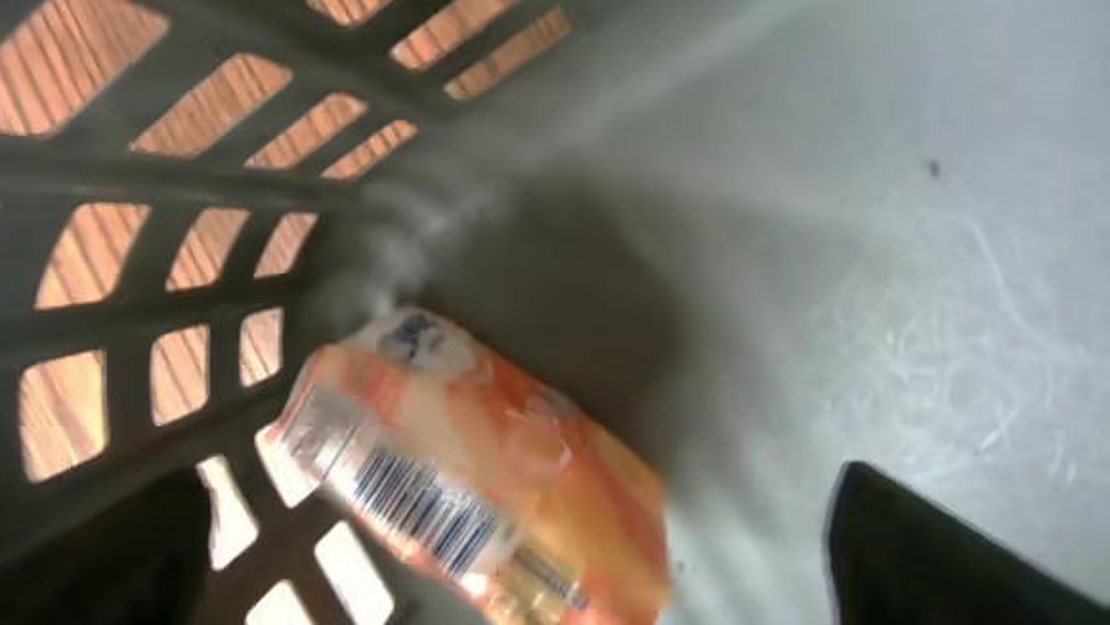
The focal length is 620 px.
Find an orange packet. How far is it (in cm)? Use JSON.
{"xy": [480, 482], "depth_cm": 11.2}
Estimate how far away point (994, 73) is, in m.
0.12
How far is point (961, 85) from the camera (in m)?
0.12
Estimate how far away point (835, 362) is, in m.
0.14
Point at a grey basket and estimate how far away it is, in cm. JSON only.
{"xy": [805, 186], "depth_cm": 13.4}
